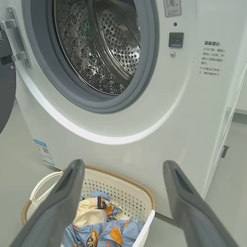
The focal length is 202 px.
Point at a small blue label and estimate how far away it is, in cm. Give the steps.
Position in the image: (43, 149)
Edge pixels: (38, 140), (51, 166)
Apparent span = √((51 − 38)² + (166 − 140)²) = 29 px
True span ≈ 10.8 cm
Depth = focal length × true span / apparent span = 202 × 10.8 / 29 = 75.2 cm
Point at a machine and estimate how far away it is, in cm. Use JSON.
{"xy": [192, 109], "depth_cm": 33.6}
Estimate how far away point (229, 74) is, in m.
0.28
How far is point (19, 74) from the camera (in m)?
0.53
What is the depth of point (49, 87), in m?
0.52
